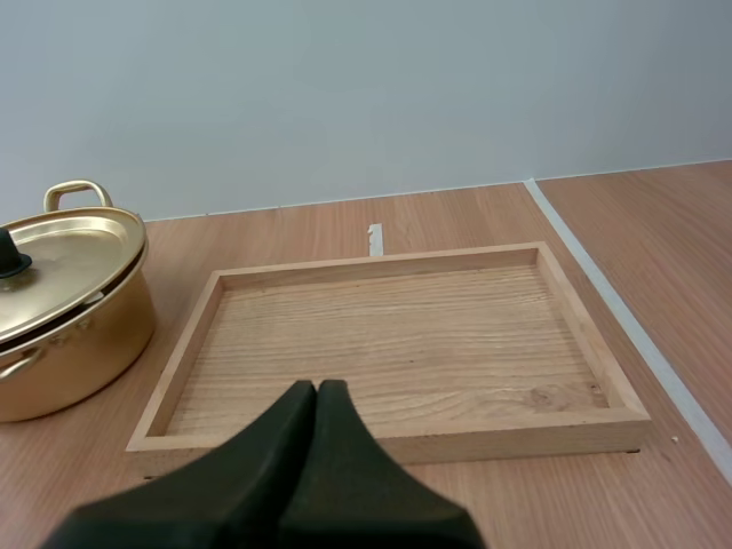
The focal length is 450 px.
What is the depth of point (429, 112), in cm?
42.1
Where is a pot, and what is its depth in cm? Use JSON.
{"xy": [63, 315], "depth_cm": 24.7}
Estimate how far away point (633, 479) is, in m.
0.207
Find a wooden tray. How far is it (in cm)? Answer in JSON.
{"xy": [388, 436], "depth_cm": 21.6}
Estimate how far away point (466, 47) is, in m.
0.384
